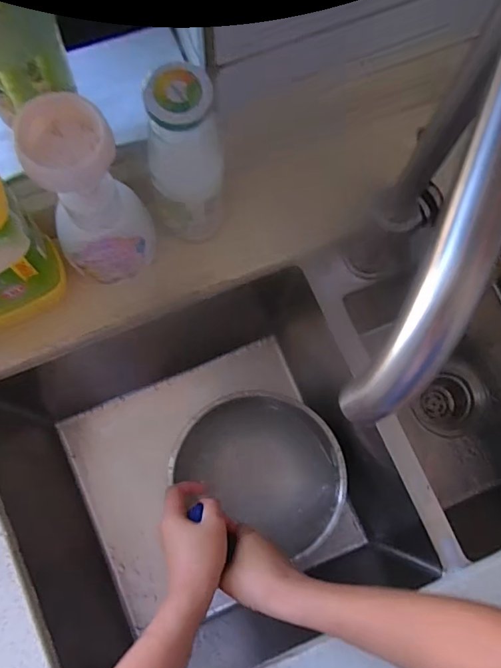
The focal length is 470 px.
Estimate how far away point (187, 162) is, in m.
0.367
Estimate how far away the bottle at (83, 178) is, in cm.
39.0
